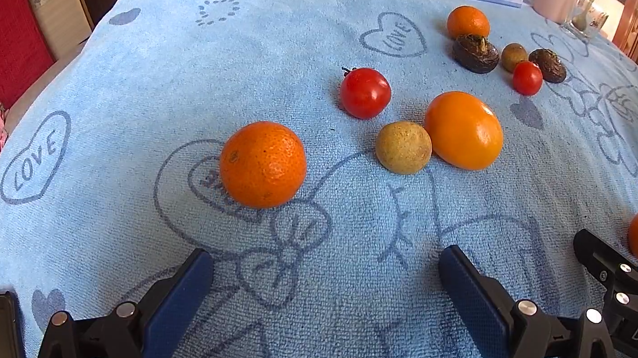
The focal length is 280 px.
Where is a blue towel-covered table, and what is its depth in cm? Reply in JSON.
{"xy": [283, 23], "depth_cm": 22.8}
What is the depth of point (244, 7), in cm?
25.2
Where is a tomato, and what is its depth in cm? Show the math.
Pixel: (365, 93)
Edges: (339, 93), (391, 93)
Span in pixels = 391 − 339 = 52 px
True span ≈ 2.9 cm
Depth = focal length × true span / span in pixels = 280 × 2.9 / 52 = 15.6 cm
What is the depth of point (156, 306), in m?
0.065
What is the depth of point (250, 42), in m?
0.211
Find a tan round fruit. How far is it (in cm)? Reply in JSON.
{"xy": [403, 146], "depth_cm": 12.0}
